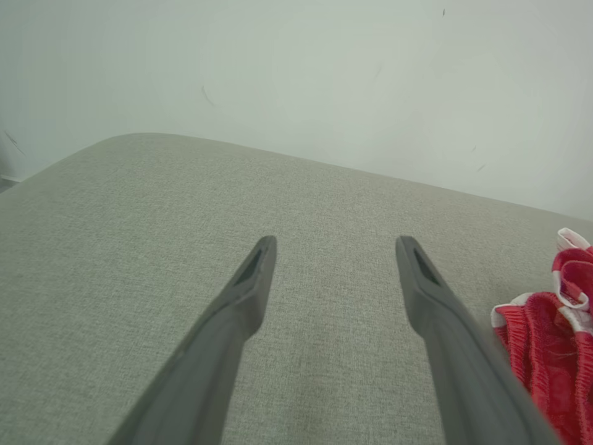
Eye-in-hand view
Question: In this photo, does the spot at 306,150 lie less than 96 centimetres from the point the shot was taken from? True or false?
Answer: true

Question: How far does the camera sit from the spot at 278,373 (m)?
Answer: ~0.18 metres

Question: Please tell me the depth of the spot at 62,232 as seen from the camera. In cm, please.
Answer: ~26 centimetres

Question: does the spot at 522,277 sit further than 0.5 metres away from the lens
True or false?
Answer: false

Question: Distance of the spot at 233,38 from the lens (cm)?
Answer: ~51 centimetres

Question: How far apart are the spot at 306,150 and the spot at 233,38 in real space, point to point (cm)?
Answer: ~23 centimetres

